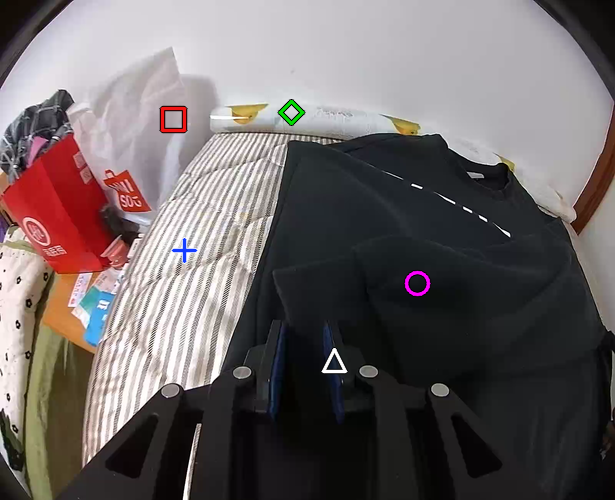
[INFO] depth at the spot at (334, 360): 8.7 cm
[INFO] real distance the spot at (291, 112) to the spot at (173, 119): 17.8 cm
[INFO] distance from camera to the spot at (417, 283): 13.9 cm
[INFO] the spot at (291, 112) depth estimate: 28.6 cm
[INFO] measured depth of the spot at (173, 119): 26.4 cm
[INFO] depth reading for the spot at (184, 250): 17.9 cm
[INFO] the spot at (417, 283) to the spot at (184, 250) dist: 17.8 cm
